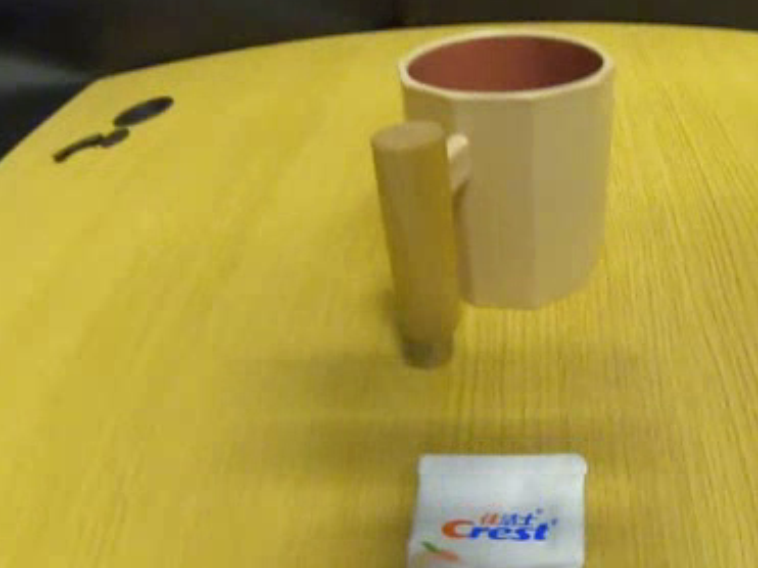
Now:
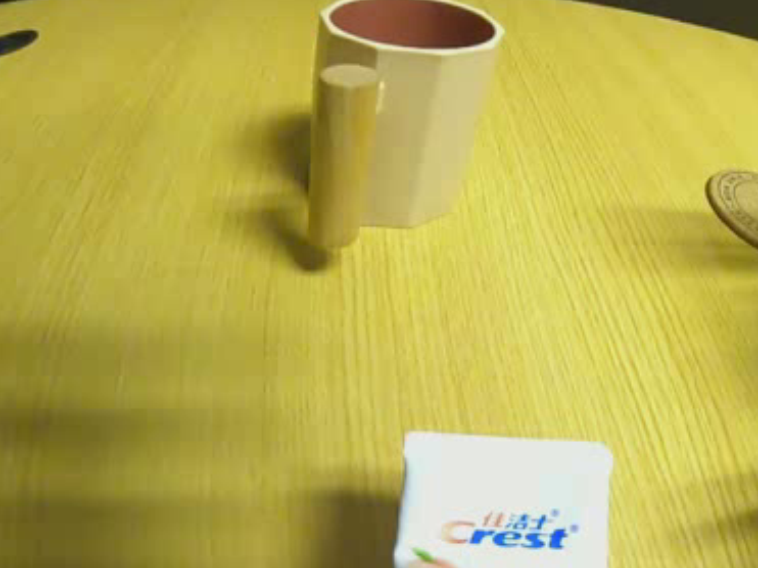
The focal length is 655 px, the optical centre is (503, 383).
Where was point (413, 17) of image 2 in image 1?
[510, 58]
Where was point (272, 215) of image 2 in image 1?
[386, 295]
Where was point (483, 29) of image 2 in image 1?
[589, 66]
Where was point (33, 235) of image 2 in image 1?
[139, 316]
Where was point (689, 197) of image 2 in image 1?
out of view
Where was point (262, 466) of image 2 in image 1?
out of view
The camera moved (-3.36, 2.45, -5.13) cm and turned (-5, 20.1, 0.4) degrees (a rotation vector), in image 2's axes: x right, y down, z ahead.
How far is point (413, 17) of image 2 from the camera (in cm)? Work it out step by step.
Same point in image 1: (510, 58)
Lens distortion: too large to triangulate
Depth ≈ 25.7 cm
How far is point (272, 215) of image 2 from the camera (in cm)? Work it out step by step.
Same point in image 1: (386, 295)
Lens distortion: too large to triangulate
Depth ≈ 28.7 cm
